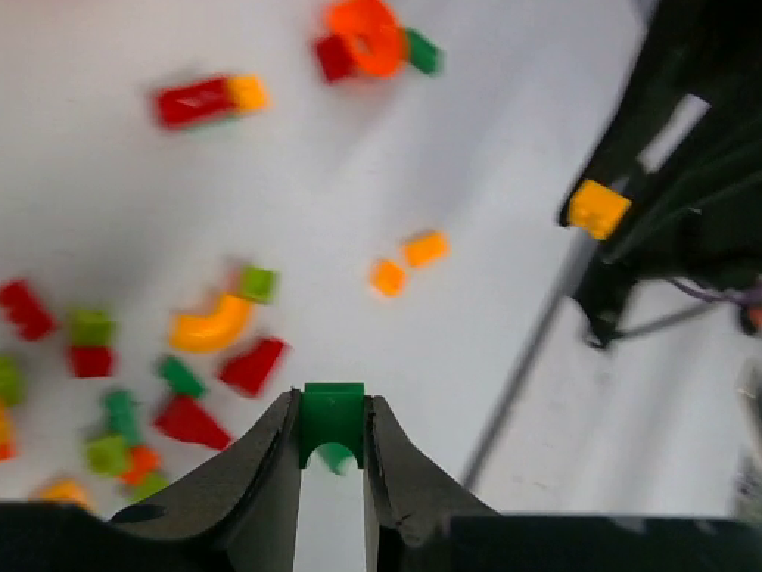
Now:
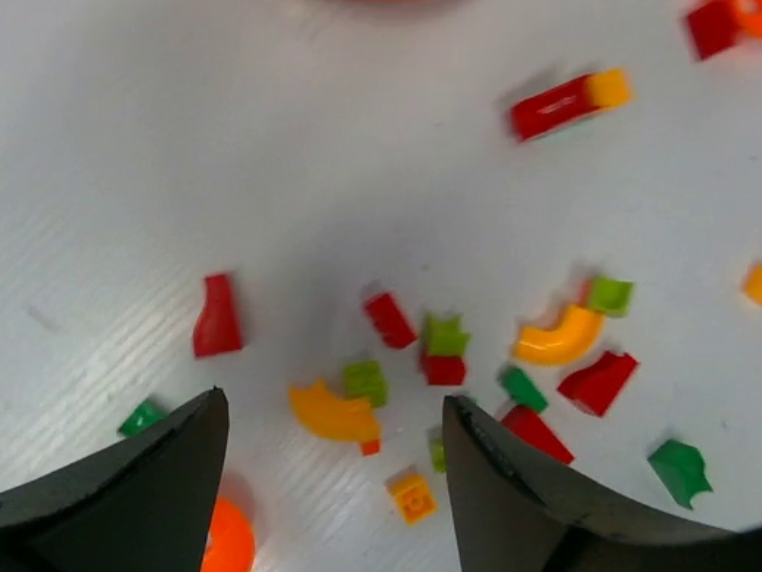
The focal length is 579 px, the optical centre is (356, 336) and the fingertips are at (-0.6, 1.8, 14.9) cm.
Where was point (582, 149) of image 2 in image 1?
[225, 146]
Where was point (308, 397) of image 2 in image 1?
out of view
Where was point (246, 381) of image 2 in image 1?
out of view
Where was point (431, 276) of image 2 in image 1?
[71, 262]
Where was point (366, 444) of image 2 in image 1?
out of view
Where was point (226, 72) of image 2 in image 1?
out of view
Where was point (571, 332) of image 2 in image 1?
[224, 319]
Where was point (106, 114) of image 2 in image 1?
out of view
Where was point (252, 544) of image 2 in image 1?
out of view
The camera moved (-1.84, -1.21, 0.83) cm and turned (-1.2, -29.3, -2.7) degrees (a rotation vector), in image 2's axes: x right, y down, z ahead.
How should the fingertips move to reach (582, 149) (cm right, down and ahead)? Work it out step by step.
Match in image 1: (225, 146)
Lens distortion: small
Corrected for the turn = (225, 146) rotated by (1.2, 29.3, 2.7) degrees = (538, 129)
Shift in x = 538 - 582 = -44 px
Pixels from centre = 538 - 356 = 182 px
Depth = (focal length × move right - pixels from centre × move ahead) / shift = (579 × (-1.84) - 182 × 0.83) / (-44) = (-1065.36 - 151.06) / (-44) = -1216.42 / (-44) = 27.6 cm
Right of the camera ≈ 10.9 cm
Down from the camera ≈ -9.1 cm
From the fingertips = (right, down, depth) - fingertips = (10.9, -9.1, 27.6) - (-0.6, 1.8, 14.9) = (11.5, -10.9, 12.7) cm
Between the fingers? no
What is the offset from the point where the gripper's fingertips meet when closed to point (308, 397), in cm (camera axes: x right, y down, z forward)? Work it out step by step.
Match in image 1: out of view, so can't triangulate
Depth by eye ≈ 24.1 cm
Right of the camera = (x - centre x) × depth / focal length = (308 - 356) × 24.1 / 579 = -2.0 cm
Down from the camera = (y - centre y) × depth / focal length = (397 - 336) × 24.1 / 579 = 2.5 cm
From the fingertips = (right, down, depth) - fingertips = (-2.0, 2.5, 24.1) - (-0.6, 1.8, 14.9) = (-1.4, 0.7, 9.2) cm
Between the fingers? no
